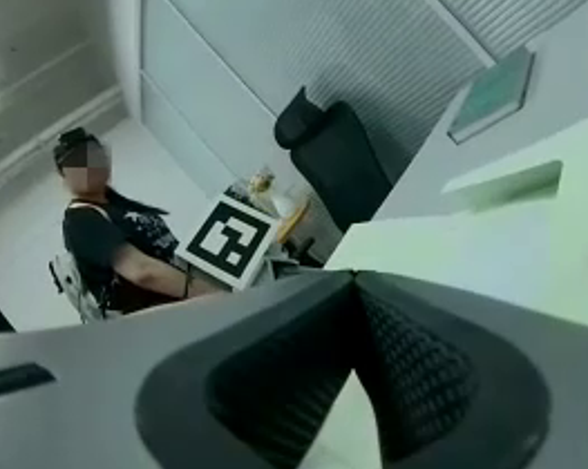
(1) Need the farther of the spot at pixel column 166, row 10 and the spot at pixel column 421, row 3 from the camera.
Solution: The farther one is the spot at pixel column 166, row 10.
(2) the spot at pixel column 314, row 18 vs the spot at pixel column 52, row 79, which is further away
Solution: I'd go with the spot at pixel column 52, row 79.
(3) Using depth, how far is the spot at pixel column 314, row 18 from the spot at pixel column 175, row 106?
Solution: Straight line: 194 centimeters.
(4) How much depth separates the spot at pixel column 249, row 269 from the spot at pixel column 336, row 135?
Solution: Something like 103 centimeters.
